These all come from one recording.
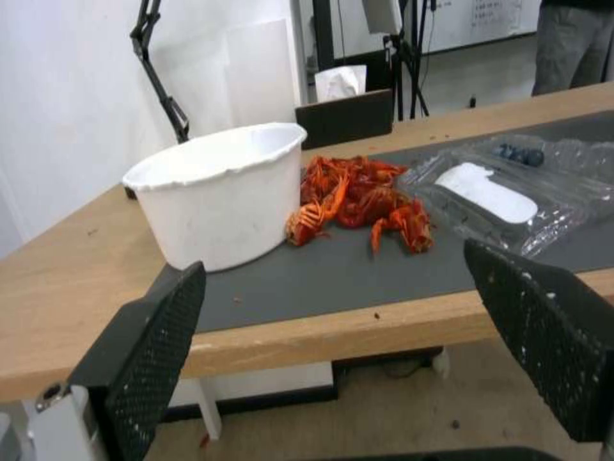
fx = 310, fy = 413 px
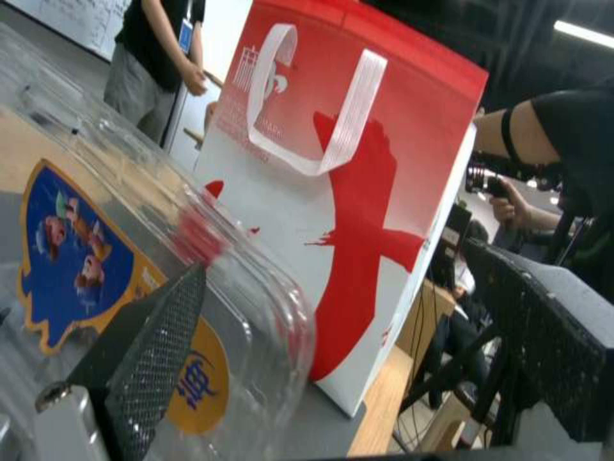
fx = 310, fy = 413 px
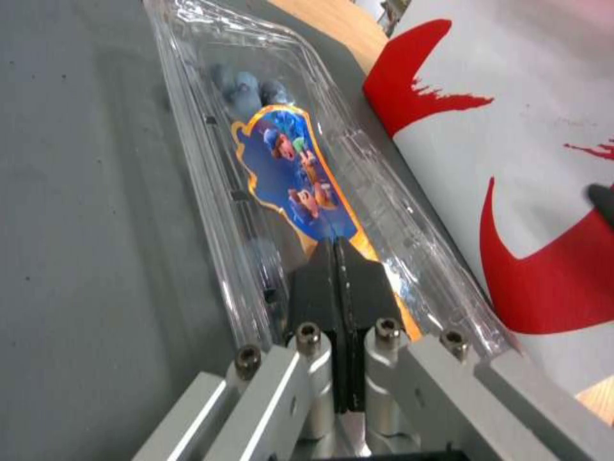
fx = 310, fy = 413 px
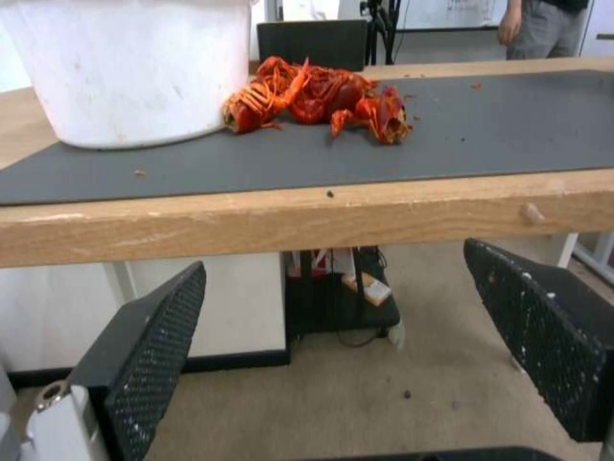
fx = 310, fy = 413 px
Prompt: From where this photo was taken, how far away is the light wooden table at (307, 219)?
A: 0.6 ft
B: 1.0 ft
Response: A: 0.6 ft

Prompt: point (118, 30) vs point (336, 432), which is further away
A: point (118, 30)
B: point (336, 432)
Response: B: point (336, 432)

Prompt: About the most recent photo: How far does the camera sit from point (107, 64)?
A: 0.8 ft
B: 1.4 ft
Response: A: 0.8 ft

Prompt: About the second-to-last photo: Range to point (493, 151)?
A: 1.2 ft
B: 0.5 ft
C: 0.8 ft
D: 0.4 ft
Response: C: 0.8 ft

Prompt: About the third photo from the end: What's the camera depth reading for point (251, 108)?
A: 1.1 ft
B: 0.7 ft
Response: A: 1.1 ft

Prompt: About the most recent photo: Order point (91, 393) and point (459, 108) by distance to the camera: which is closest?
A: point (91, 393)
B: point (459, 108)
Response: A: point (91, 393)

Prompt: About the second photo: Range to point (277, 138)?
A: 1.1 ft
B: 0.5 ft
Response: A: 1.1 ft

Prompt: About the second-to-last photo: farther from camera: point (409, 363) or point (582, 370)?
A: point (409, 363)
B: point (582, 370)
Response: B: point (582, 370)

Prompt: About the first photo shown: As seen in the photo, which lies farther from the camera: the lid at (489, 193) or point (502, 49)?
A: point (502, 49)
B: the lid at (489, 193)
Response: A: point (502, 49)

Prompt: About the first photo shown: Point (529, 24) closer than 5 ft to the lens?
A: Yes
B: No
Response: B: No

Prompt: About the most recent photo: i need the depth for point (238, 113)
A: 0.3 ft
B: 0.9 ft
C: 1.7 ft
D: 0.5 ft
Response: B: 0.9 ft

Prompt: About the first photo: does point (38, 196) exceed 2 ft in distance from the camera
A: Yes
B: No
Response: A: Yes

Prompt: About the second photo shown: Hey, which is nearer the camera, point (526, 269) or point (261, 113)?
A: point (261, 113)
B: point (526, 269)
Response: B: point (526, 269)

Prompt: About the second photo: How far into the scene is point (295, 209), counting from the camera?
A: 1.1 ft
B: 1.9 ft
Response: A: 1.1 ft

